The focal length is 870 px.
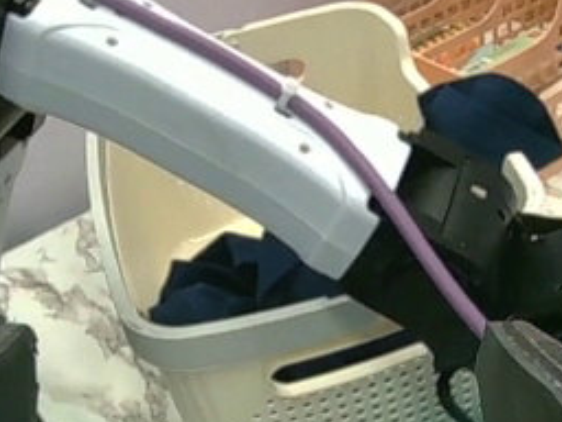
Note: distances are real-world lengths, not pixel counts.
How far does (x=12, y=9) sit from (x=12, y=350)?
0.253 metres

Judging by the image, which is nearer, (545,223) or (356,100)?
(545,223)

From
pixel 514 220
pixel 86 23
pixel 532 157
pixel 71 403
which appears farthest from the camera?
pixel 71 403

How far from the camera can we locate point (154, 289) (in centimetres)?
70.8

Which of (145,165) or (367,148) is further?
(145,165)

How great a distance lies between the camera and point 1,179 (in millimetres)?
464

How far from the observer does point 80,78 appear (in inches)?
14.28

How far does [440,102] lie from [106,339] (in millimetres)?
365

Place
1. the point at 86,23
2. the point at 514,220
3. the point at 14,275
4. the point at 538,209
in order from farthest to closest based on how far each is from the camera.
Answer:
the point at 14,275 > the point at 538,209 > the point at 514,220 > the point at 86,23

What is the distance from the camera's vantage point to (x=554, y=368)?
11.5cm

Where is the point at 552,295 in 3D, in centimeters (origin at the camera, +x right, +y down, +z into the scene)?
(11.2, 3.5, 35.4)

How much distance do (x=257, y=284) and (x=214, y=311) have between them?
0.043 metres

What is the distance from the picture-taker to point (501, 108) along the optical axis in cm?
57.8

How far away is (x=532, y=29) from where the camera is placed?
0.959 meters

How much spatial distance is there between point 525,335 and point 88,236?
805 millimetres

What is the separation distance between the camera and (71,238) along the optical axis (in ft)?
2.969

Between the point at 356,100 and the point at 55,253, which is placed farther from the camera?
the point at 55,253

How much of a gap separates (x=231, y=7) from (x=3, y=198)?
55.1cm

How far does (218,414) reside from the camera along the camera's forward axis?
0.509 meters

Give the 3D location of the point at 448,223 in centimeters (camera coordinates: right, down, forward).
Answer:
(7.0, 0.5, 36.2)

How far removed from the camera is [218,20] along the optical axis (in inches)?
38.49

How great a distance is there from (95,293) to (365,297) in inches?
19.33

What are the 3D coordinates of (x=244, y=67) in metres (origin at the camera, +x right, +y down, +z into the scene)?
(-0.016, -0.062, 0.374)
